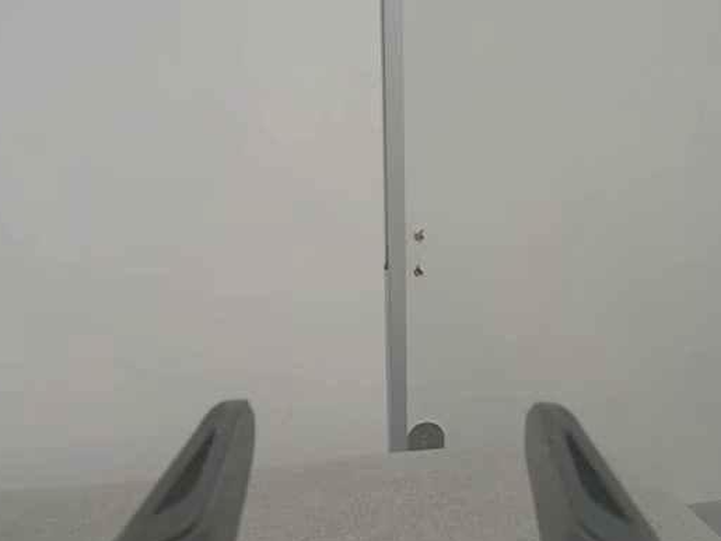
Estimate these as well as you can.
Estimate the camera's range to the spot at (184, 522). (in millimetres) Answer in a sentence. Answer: Seen from the camera, the spot at (184, 522) lies at a depth of 82 millimeters.
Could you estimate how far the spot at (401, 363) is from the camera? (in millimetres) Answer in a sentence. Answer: The distance between the lens and the spot at (401, 363) is 733 millimeters.
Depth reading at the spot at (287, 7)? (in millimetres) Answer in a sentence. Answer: Looking through the camera, the spot at (287, 7) is about 595 millimeters away.
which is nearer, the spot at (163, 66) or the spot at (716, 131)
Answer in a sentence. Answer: Out of the spot at (163, 66) and the spot at (716, 131), closest to the camera is the spot at (163, 66).
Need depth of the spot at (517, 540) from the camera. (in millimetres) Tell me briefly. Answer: The depth at the spot at (517, 540) is 410 millimeters.
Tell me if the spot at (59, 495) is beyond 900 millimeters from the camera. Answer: no
